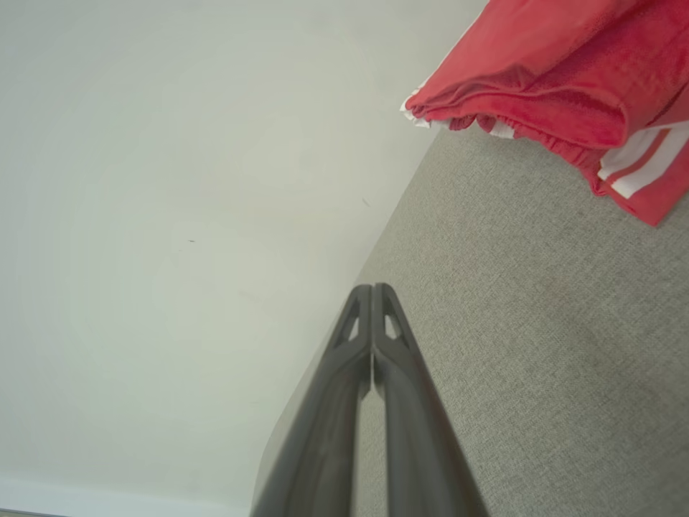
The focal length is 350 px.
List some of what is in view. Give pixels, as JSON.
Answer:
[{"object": "lighter strip", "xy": [69, 496]}]

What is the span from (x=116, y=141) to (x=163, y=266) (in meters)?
0.21

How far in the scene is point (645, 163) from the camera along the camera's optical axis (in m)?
0.14

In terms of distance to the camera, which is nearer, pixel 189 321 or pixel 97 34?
pixel 97 34

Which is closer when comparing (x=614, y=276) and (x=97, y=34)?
(x=614, y=276)

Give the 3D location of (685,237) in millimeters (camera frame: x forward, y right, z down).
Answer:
(126, 139, -10)

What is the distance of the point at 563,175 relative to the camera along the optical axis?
20.3 cm

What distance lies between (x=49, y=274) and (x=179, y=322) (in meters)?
0.22

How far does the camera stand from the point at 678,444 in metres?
0.10

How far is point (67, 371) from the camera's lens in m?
0.74

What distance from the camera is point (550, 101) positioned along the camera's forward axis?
0.490 feet

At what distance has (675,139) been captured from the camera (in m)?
0.13

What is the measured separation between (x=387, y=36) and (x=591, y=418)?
52.6 centimetres

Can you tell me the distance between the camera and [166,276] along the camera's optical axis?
66.1 cm

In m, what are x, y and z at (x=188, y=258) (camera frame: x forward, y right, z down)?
(0.644, -0.270, 0.002)

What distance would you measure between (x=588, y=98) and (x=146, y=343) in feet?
2.62

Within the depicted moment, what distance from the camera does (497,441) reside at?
174 millimetres

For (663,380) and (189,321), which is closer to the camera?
(663,380)
